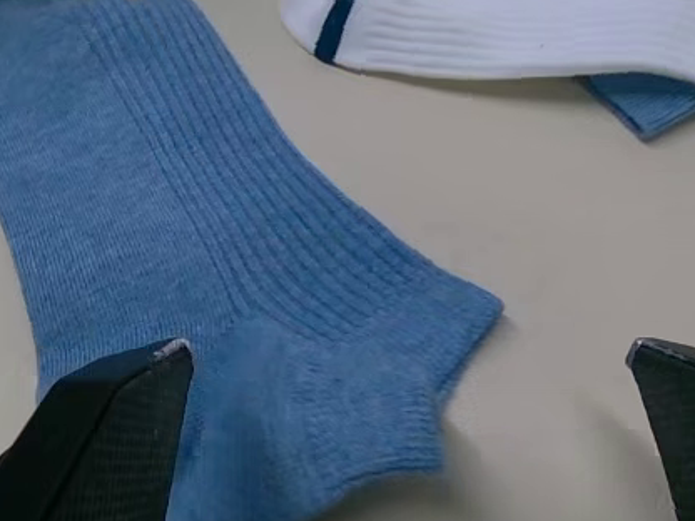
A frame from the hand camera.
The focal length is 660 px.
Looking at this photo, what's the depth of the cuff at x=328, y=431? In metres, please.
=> Depth: 0.119 metres.
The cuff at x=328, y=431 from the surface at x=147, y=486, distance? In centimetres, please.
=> Looks like 4.4 centimetres.
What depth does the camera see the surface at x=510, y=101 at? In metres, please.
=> Approximately 0.192 metres.
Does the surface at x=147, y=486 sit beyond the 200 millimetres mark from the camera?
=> nope
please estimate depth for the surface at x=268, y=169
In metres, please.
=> The camera is 0.169 metres from the surface at x=268, y=169.
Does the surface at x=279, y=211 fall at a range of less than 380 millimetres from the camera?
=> yep
